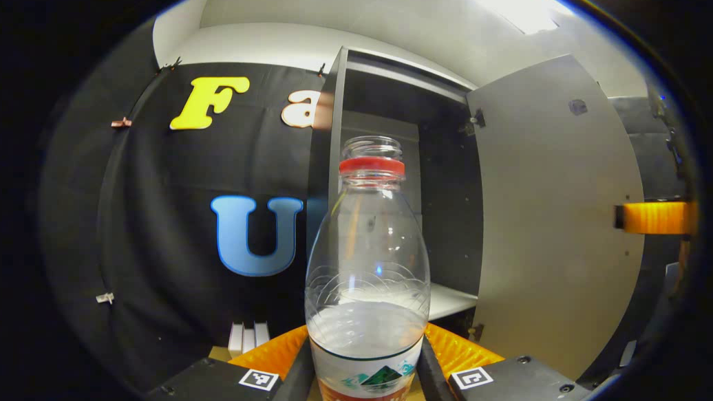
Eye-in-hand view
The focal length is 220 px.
what depth is the surface at (363, 363) at
Report lengths in mm. Number only. 69
Which is nearer in depth, the surface at (476, 354) or the surface at (296, 300)? surface at (476, 354)
What's the distance from my viewpoint to the surface at (201, 311), in mm? Number only. 521
Pick the farther one: the surface at (407, 384) or the surface at (202, 300). surface at (202, 300)
Checking: how far is the surface at (257, 212) from my camera right now, in mm? Number only. 678
